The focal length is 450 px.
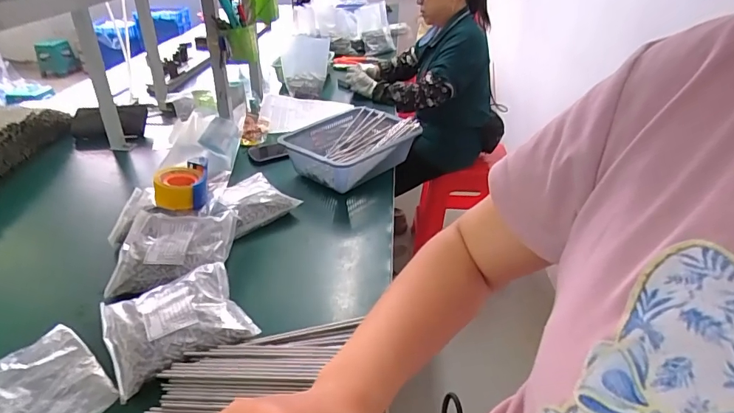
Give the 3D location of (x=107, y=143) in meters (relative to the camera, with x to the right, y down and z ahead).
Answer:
(-0.671, -0.163, 1.146)

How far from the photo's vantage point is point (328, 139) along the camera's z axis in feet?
3.771

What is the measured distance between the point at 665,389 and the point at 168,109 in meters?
1.385

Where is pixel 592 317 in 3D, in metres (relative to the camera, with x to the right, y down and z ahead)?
(0.112, 0.055, 0.230)

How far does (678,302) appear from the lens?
19.8 cm

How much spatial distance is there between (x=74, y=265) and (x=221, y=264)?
30.1cm

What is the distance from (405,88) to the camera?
4.659ft

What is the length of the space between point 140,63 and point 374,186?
1.131 m

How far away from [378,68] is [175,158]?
2.413ft

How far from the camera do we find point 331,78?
155.0 centimetres

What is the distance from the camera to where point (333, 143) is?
3.817 ft

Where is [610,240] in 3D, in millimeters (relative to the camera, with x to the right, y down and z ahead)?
(124, 17, 236)

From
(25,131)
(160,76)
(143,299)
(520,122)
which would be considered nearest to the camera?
(143,299)

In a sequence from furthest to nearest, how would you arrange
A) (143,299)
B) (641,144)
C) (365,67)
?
1. (365,67)
2. (143,299)
3. (641,144)

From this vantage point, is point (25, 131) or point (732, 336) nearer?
point (732, 336)

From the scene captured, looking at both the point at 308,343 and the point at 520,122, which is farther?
the point at 520,122

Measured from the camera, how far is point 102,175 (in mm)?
1061

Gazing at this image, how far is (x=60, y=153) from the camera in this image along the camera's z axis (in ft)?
3.747

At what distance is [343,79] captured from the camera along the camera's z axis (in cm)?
148.3

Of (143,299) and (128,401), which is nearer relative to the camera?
(128,401)

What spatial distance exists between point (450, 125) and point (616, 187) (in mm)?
1272

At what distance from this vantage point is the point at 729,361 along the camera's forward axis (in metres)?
0.178
